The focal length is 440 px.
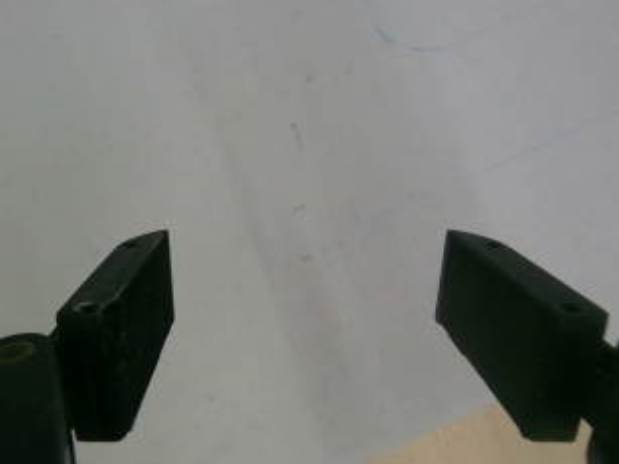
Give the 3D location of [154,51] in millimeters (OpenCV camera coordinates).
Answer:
(-83, -97, 228)

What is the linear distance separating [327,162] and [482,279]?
0.159m

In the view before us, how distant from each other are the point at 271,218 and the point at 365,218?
0.052m

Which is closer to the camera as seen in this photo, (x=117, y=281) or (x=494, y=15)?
(x=117, y=281)

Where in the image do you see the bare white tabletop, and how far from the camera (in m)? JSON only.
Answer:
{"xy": [263, 116], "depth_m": 0.236}

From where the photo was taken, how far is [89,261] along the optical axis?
0.727 ft

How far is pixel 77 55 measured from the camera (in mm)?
221

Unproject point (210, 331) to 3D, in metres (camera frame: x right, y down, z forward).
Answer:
(-0.053, 0.054, 0.231)

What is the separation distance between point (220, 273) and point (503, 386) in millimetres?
169

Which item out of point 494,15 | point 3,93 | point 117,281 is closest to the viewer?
point 117,281

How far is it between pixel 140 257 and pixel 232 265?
0.149m

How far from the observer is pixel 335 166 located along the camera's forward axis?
0.793 ft

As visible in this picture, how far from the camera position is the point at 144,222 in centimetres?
22.6

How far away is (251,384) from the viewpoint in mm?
234

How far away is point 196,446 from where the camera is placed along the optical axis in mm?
229

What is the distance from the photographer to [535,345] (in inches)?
3.00

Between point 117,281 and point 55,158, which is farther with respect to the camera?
point 55,158

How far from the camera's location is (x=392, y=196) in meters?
0.246
